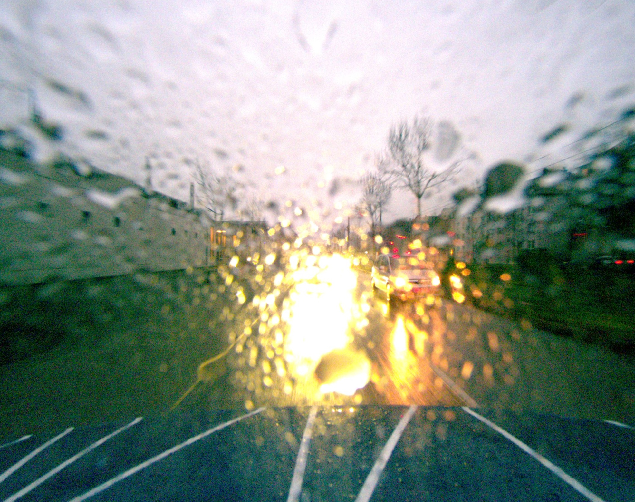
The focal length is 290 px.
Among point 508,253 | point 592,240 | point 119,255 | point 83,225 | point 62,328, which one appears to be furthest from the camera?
point 508,253

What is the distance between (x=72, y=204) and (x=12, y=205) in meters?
2.97

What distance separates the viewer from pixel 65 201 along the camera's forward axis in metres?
14.4

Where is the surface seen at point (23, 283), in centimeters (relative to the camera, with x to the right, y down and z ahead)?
(-1236, 136, 1224)

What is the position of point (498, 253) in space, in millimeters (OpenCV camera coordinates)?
(37991, 632, 61613)

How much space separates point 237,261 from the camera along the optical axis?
41.8 metres

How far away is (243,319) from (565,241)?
6111 cm

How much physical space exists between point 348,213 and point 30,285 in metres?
23.2

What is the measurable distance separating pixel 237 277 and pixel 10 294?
1151 centimetres

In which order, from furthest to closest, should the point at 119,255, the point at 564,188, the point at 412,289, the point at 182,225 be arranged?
the point at 564,188 → the point at 182,225 → the point at 119,255 → the point at 412,289

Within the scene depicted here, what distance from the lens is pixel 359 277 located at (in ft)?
67.8

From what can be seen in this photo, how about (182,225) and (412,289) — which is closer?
(412,289)

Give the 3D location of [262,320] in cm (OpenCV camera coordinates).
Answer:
(-146, 185, 775)

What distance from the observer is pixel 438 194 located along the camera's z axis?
1491 centimetres

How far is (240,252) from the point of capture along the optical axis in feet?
155

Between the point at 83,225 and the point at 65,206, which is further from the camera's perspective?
the point at 83,225

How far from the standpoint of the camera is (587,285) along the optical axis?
13.6m

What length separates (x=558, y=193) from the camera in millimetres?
49885

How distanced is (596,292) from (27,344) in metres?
17.2

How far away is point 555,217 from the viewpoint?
50.0 meters

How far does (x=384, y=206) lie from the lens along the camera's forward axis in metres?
29.0

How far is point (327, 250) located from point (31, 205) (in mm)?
13391

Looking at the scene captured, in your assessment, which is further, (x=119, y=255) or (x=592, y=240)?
(x=592, y=240)
